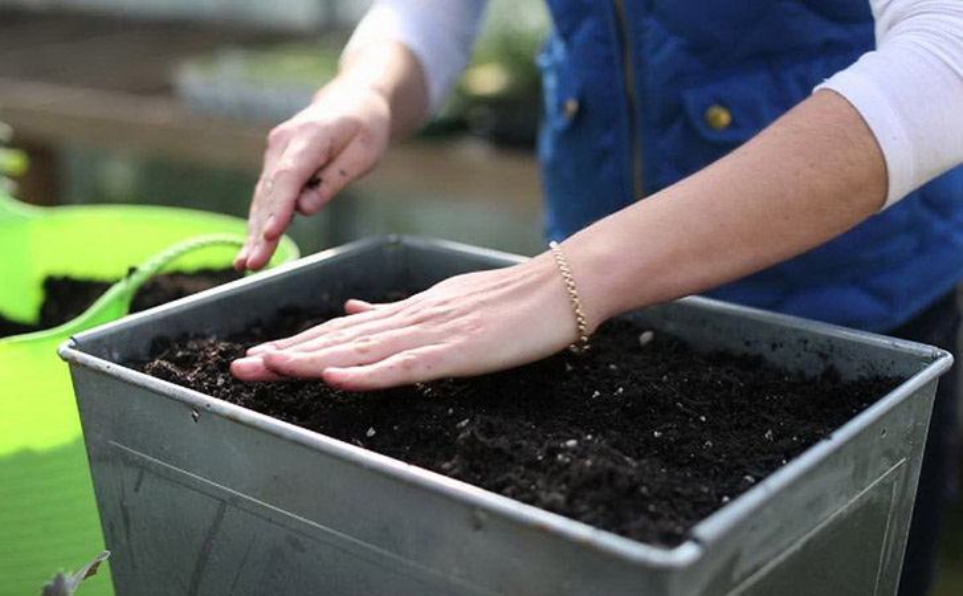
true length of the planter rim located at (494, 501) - 38.6 cm
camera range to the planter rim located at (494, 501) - 78.5 cm
